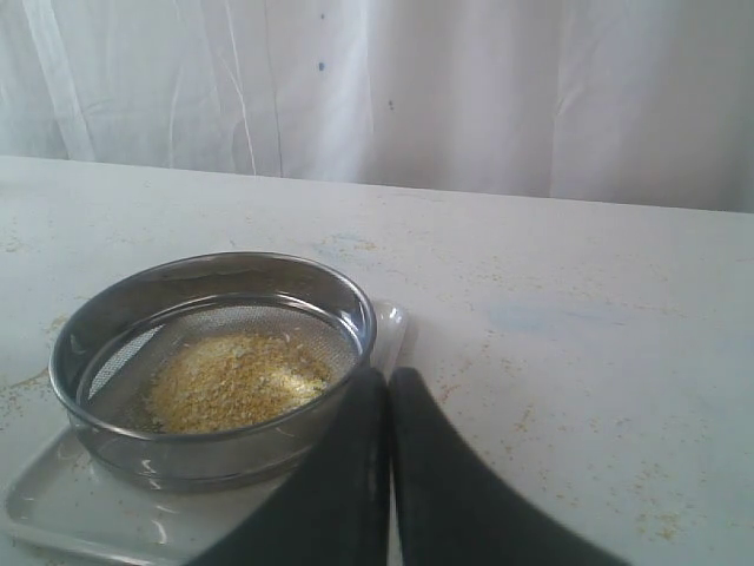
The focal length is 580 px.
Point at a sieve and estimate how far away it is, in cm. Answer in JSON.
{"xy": [111, 350], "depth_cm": 42.7}
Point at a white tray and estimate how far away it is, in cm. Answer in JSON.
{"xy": [64, 504], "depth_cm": 32.8}
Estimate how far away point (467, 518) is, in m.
0.07
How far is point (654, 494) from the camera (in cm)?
32.7
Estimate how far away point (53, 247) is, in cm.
63.9
